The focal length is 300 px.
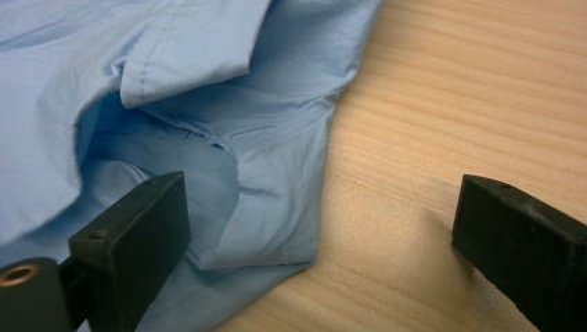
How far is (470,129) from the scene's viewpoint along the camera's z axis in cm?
11.9

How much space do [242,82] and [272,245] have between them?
0.060 metres

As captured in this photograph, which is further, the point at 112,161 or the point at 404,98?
the point at 404,98

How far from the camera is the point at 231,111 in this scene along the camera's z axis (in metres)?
0.104

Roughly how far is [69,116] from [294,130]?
71 mm

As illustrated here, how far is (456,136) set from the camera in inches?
4.63

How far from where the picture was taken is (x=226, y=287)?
0.081 metres

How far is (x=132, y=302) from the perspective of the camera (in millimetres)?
60

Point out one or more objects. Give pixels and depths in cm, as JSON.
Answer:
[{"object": "shirt", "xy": [173, 56], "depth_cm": 8.3}]

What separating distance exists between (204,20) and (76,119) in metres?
0.050

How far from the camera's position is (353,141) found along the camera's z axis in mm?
117

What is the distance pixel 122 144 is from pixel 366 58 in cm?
10.7

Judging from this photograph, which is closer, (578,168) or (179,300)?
(179,300)

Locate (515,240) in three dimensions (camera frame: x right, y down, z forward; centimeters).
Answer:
(5.1, 1.7, 6.8)

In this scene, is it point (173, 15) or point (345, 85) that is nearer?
point (173, 15)

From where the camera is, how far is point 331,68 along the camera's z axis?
10.9cm

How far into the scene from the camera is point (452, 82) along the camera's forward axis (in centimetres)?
13.0

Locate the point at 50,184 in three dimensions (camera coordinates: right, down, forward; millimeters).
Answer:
(-75, 6, 93)
